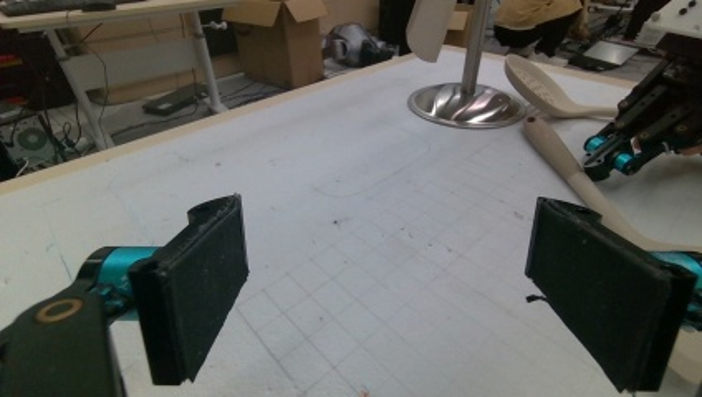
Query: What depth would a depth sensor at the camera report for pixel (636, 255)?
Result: 2.5 inches
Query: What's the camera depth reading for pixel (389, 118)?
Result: 17.5 inches
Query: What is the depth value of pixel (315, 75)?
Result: 93.4 inches
